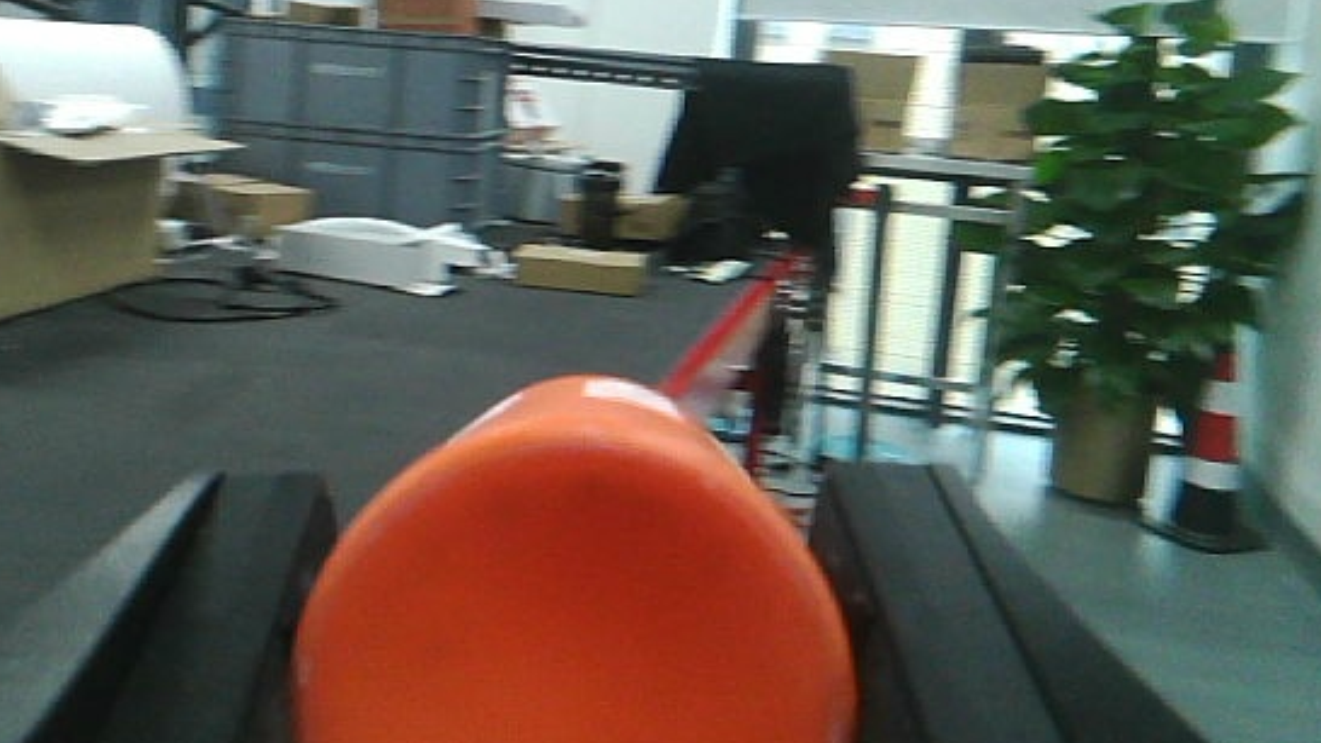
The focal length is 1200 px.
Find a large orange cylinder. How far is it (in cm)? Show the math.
Pixel: (567, 632)
Endpoints: (308, 607), (835, 607)
Apparent size = 835 - 308 = 527 px
Physical size ≈ 4.1 cm
Depth = focal length × physical size / apparent size = 1200 × 4.1 / 527 = 9.3 cm
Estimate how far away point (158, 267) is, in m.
1.602
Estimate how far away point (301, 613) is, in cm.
9.7
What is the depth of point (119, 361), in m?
1.165
